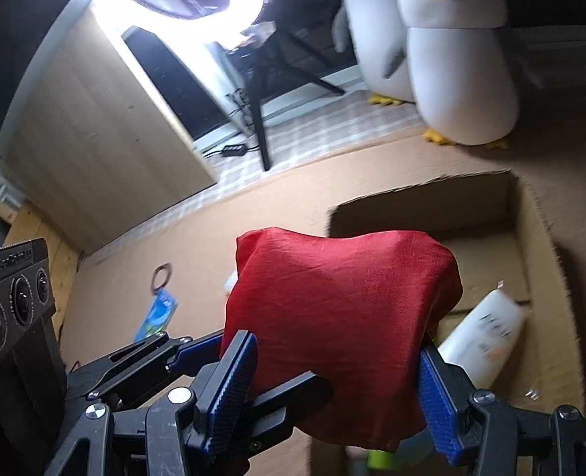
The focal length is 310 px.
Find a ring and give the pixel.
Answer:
[162, 273]

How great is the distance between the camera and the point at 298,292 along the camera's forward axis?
0.411 ft

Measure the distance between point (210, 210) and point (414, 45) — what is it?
0.39 meters

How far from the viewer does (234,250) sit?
41.1 cm

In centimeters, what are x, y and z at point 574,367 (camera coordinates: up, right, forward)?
(-7.5, 16.3, 10.9)

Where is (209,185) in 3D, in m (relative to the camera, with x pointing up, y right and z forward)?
(0.096, -0.155, 0.542)

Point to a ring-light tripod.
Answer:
(260,112)

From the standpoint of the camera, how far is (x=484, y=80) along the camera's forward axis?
0.21 m

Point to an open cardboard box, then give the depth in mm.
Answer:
[547,261], 156 mm

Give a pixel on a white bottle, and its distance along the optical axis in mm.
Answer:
(483, 340), 170 mm

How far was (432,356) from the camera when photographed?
0.301ft

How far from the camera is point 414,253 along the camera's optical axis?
11.2cm

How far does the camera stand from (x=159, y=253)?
521 mm

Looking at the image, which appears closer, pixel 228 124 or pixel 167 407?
pixel 167 407

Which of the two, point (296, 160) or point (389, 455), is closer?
point (389, 455)

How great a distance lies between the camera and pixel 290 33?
436 millimetres

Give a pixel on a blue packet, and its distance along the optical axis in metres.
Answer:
(156, 315), 0.430 metres

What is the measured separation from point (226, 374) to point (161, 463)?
0.04 meters

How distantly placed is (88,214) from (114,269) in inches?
6.79

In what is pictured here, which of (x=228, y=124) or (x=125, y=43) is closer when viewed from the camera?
(x=125, y=43)

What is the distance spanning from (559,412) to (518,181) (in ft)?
0.65

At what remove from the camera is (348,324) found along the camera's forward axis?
0.365 feet
